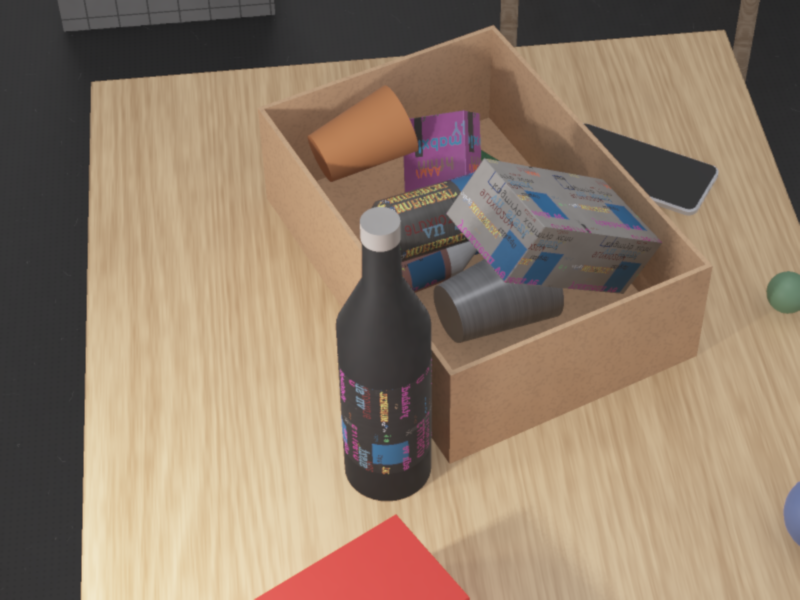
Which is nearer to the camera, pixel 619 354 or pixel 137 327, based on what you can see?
pixel 619 354

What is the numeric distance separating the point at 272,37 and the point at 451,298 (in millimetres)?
1514

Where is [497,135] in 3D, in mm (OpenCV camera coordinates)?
(101, -171, 1761)

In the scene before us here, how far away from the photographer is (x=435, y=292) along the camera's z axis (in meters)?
1.549

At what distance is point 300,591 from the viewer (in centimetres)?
129.7

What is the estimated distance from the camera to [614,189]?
157.7cm

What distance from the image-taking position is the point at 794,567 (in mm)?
1401

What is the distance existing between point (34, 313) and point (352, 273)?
3.583ft

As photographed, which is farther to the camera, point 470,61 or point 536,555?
point 470,61

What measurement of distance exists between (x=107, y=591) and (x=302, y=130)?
507 millimetres

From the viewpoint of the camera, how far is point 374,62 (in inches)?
72.78

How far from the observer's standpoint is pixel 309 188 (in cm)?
156.0

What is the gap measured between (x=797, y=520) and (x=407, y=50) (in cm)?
167.5

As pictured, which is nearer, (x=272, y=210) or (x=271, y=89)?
(x=272, y=210)

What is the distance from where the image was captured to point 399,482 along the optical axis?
1434mm

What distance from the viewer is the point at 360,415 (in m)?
1.374

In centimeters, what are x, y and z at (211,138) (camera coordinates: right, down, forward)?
(-19.7, -16.9, 176.9)

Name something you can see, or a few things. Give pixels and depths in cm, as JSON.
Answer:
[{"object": "bottle", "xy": [384, 370], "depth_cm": 132.3}, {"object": "cup", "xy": [364, 136], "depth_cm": 158.0}]
